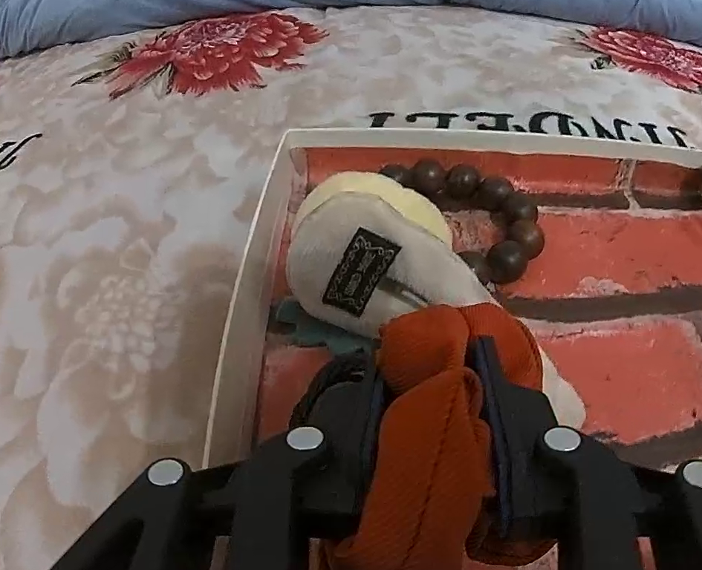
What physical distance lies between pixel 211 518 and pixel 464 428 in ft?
0.160

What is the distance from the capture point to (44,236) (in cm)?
24.2

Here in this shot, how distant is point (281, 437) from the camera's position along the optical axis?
83 mm

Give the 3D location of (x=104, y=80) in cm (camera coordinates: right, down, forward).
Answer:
(-28.6, -21.4, 42.3)

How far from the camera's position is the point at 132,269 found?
0.219 m

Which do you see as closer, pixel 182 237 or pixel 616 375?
pixel 616 375

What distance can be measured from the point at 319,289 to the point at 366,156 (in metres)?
0.110

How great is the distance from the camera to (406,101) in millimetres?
334

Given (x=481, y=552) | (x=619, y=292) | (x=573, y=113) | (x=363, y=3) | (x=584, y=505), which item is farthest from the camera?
(x=363, y=3)

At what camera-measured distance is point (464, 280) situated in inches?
6.11

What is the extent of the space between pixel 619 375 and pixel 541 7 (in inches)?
22.43

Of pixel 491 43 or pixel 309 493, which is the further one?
pixel 491 43

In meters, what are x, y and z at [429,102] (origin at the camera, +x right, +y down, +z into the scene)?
(0.058, -0.141, 0.332)

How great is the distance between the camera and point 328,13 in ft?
1.754

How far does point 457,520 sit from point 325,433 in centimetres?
2.9

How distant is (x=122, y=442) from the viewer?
0.511ft

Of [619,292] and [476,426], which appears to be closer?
[476,426]

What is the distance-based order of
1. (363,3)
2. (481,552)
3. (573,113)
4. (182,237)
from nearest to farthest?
(481,552)
(182,237)
(573,113)
(363,3)

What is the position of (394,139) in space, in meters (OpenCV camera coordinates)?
(0.023, -0.080, 0.242)

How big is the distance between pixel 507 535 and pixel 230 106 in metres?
0.355

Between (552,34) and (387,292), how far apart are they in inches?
19.94

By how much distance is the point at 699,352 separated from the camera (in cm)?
16.5

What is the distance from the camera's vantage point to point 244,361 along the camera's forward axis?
0.159m
